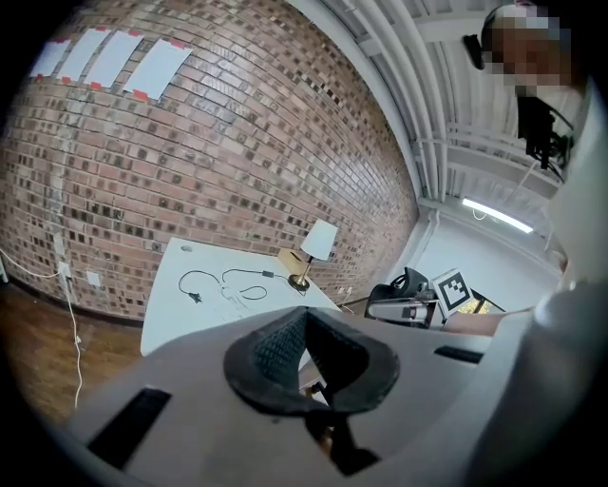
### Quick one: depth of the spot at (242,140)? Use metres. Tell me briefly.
Approximately 0.60 m.

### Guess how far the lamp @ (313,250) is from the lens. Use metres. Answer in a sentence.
That's 0.69 m.

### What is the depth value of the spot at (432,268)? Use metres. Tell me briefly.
2.47 m.

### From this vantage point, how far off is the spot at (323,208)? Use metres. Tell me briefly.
Depth: 1.10 m.

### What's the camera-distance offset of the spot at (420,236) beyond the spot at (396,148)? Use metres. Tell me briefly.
About 1.57 m further away.

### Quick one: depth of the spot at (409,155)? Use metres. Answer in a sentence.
It's 1.62 m away.

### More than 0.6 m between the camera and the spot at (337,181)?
yes

